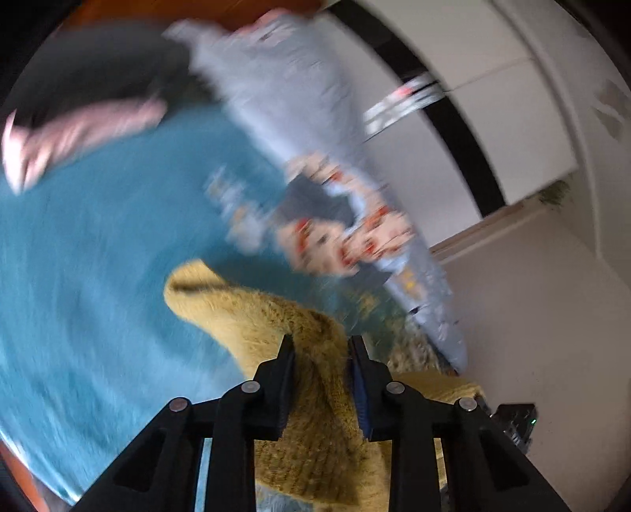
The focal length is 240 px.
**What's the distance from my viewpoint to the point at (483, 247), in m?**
Estimated at 2.803 m.

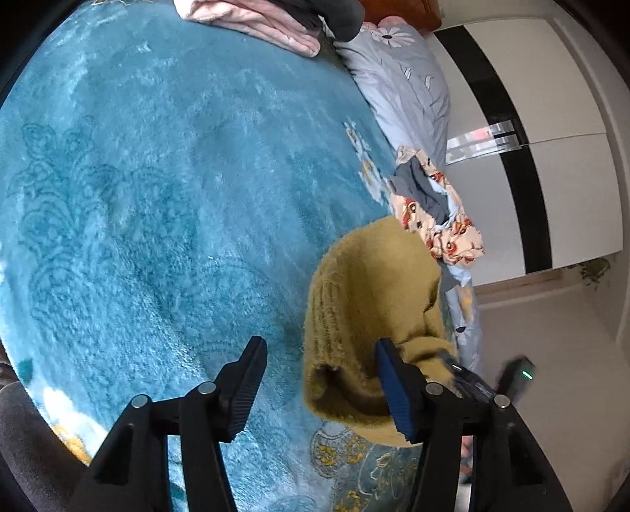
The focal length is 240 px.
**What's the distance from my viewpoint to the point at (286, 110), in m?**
Estimated at 0.235 m.

